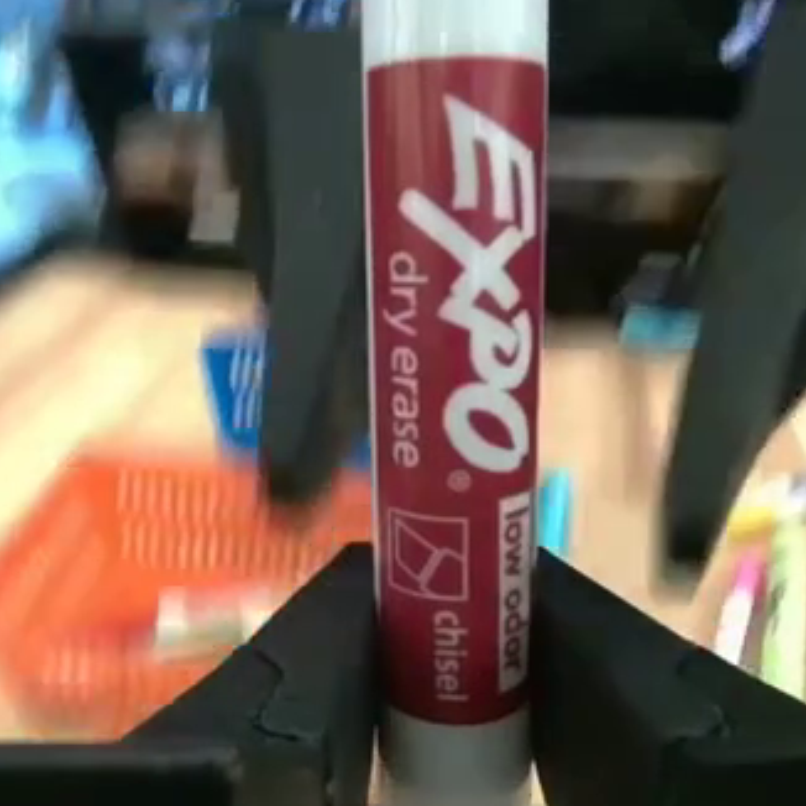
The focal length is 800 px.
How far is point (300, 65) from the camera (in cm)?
11.5
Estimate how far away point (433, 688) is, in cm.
8.3
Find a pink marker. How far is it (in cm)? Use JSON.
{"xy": [456, 43], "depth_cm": 6.9}
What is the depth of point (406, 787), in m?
0.09
